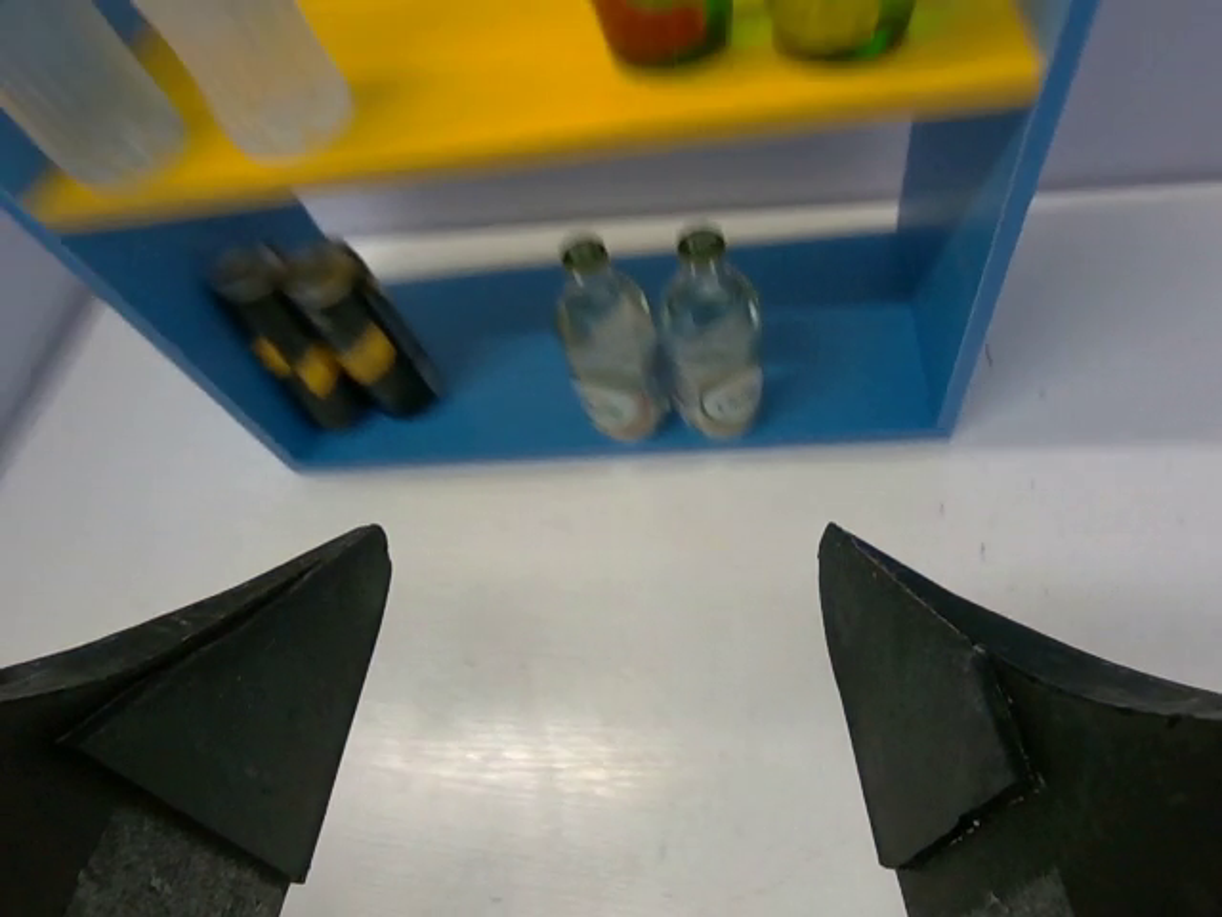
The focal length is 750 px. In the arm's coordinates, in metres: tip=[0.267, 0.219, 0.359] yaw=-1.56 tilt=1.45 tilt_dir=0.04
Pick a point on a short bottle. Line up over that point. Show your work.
Short bottle: pixel (711, 306)
Where the gripper would land: (752, 799)
Gap right in the picture ≈ 0.009 m (as if seen from straight overhead; perspective puts the point's pixel left of the landing spot)
Gap up in the picture ≈ 0.246 m
Picture right, in the arm's axes = (cos(yaw), sin(yaw)) = (cos(-1.56), sin(-1.56)) = (0.011, -1.000)
Picture up, in the arm's axes = (-sin(yaw), cos(yaw)) = (1.000, 0.011)
Move = gap right * picture right + gap up * picture up = 0.009 * (0.011, -1.000) + 0.246 * (1.000, 0.011) = (0.246, -0.006) m
Goal = tip + move = (0.267, 0.219) + (0.246, -0.006) = (0.513, 0.213) m
Distance to move = sqrt(0.246^2 + (-0.006)^2) = 0.246 m
Lined up before the move (within 0.02 m)? 0.246 >= 0.02, so no
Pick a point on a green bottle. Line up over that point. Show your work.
Green bottle: pixel (829, 33)
Where the gripper would land: (752, 799)
Gap right in the picture ≈ 0.078 m
Gap up in the picture ≈ 0.247 m
Picture right, in the arm's axes = (cos(yaw), sin(yaw)) = (cos(-1.56), sin(-1.56)) = (0.011, -1.000)
Picture up, in the arm's axes = (-sin(yaw), cos(yaw)) = (1.000, 0.011)
Move = gap right * picture right + gap up * picture up = 0.078 * (0.011, -1.000) + 0.247 * (1.000, 0.011) = (0.248, -0.075) m
Goal = tip + move = (0.267, 0.219) + (0.248, -0.075) = (0.515, 0.144) m
Distance to move = sqrt(0.248^2 + (-0.075)^2) = 0.259 m
Lined up before the move (within 0.02 m)? 0.259 >= 0.02, so no
